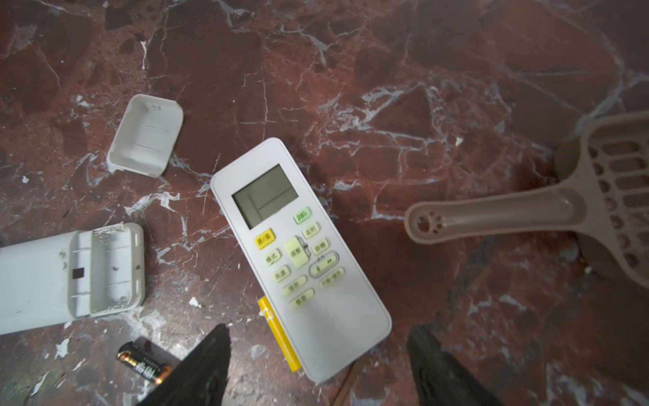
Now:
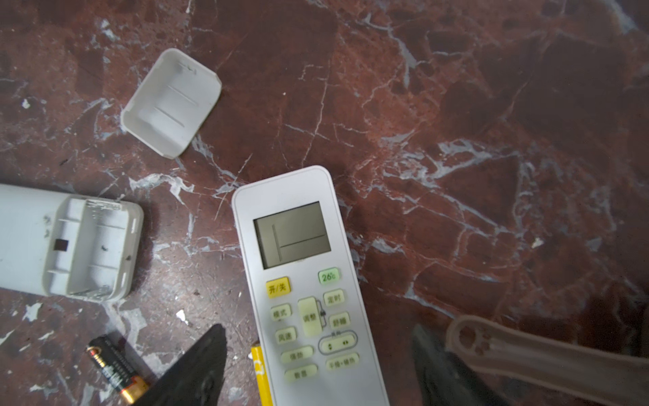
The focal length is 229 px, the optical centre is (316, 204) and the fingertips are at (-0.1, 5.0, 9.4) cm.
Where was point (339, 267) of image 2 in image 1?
[308, 206]
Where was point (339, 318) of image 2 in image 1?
[319, 244]
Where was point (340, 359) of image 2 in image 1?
[329, 276]
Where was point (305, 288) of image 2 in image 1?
[286, 231]
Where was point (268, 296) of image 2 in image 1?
[259, 248]
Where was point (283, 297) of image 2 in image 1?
[270, 245]
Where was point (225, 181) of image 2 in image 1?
[204, 181]
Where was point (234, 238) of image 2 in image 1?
[222, 222]
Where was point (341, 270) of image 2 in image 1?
[310, 207]
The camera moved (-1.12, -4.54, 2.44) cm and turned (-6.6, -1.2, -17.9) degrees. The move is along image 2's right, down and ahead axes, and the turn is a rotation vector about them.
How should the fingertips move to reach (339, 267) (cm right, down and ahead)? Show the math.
Match in image 1: (308, 206)
Lens distortion: small
With the camera's turn undone = (308, 206) rotated by (6.6, 1.2, 17.9) degrees = (317, 178)
Parallax in y = 178 - 267 = -89 px
Pixels from centre = 178 - 204 = -26 px
Depth = (focal length * move down - pixels from centre * move ahead) / parallax = (229 * (-4.54) - (-26) * 2.44) / (-89) = (-1039.66 - (-63.44)) / (-89) = -976.22 / (-89) = 11.0 cm
Right of the camera ≈ 1.1 cm
Down from the camera ≈ 2.8 cm
From the fingertips = (right, down, depth) - fingertips = (1.1, 2.8, 11.0) - (-0.1, 5.0, 9.4) = (1.2, -2.2, 1.6) cm
Between the fingers? no
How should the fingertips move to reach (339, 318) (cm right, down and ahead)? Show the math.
Match in image 1: (319, 244)
Lens distortion: small
With the camera's turn undone = (319, 244) rotated by (6.6, 1.2, 17.9) degrees = (315, 217)
Parallax in y = 217 - 318 = -101 px
Pixels from centre = 217 - 204 = 13 px
Depth = (focal length * move down - pixels from centre * move ahead) / parallax = (229 * (-4.54) - 13 * 2.44) / (-101) = (-1039.66 - 31.72) / (-101) = -1071.38 / (-101) = 10.6 cm
Right of the camera ≈ 1.1 cm
Down from the camera ≈ 4.9 cm
From the fingertips = (right, down, depth) - fingertips = (1.1, 4.9, 10.6) - (-0.1, 5.0, 9.4) = (1.2, -0.1, 1.2) cm
Between the fingers? maybe
